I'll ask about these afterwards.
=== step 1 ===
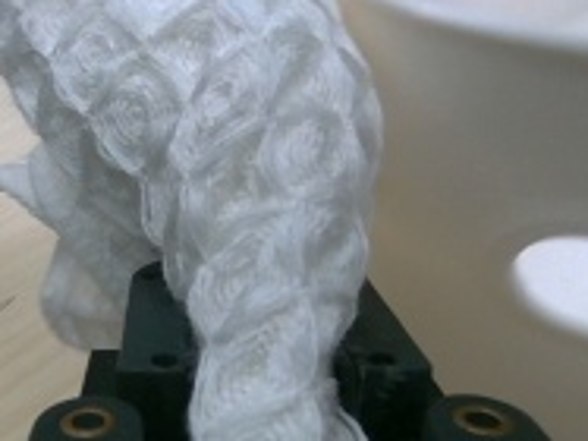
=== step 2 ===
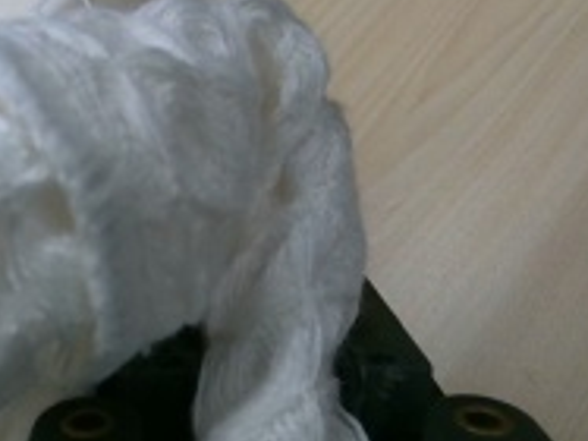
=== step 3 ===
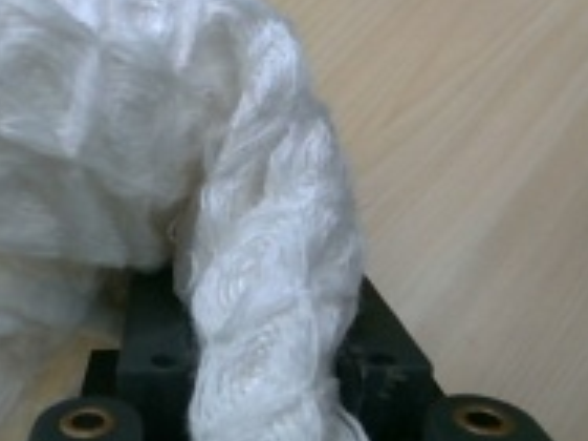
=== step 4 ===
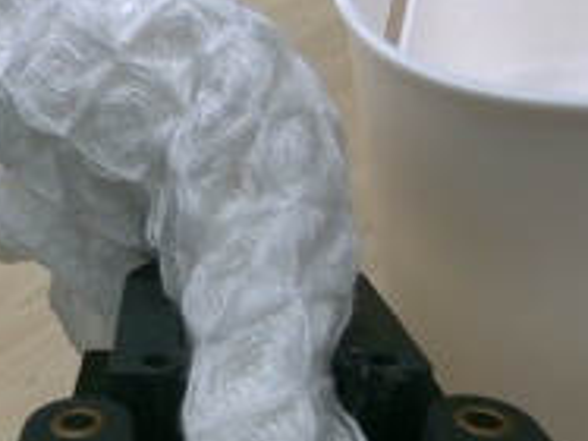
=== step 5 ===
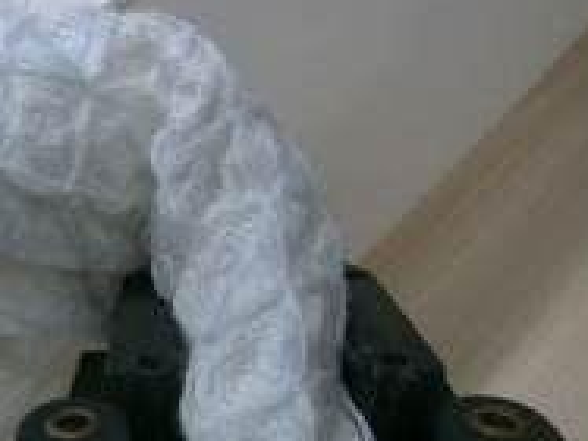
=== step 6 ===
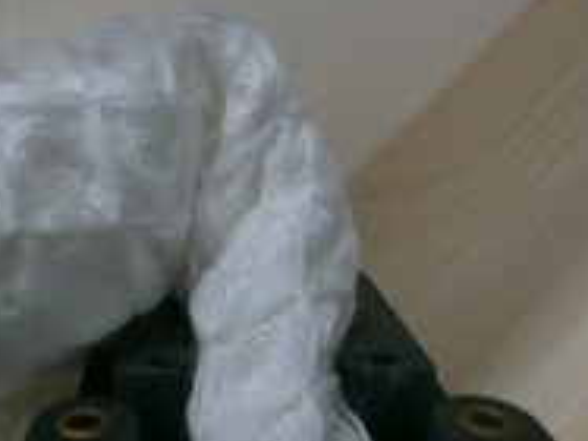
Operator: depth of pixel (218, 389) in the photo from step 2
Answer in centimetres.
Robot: 7.3 cm.
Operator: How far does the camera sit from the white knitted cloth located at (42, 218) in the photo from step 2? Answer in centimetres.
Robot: 6.6 cm.
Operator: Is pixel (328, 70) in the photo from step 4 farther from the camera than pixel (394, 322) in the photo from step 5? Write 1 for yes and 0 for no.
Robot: 1
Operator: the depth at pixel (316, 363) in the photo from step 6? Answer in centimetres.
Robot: 7.2 cm.
